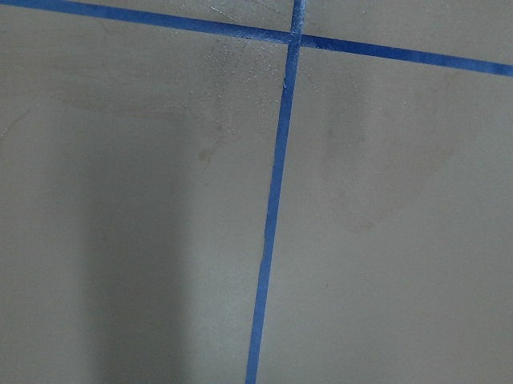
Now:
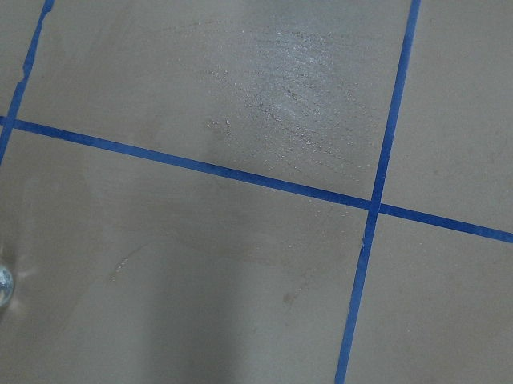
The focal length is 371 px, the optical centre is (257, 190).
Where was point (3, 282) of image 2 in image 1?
out of view
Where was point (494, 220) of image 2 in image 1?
[434, 42]
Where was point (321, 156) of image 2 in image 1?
out of view
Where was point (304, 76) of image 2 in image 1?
out of view
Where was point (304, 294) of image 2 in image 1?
[223, 148]
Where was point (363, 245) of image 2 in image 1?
[285, 85]
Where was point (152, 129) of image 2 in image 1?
out of view
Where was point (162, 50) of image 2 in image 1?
out of view
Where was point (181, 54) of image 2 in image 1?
out of view
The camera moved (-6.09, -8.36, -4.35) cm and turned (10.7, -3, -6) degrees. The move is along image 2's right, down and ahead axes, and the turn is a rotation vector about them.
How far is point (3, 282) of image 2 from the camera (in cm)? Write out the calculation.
Match in image 1: out of view, so can't triangulate
Estimated depth ≈ 37.8 cm
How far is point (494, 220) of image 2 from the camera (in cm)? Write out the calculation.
Match in image 1: (434, 42)
Lens distortion: small
Corrected for the turn = (434, 42) rotated by (-10.7, 3, 6) degrees = (460, 134)
Parallax in y = 134 - 220 = -86 px
Pixels from centre = 134 - 190 = -56 px
Depth = (focal length × move down - pixels from centre × move ahead) / parallax = (371 × (-8.36) - (-56) × (-4.35)) / (-86) = (-3101.56 - 243.6) / (-86) = -3345.16 / (-86) = 38.9 cm
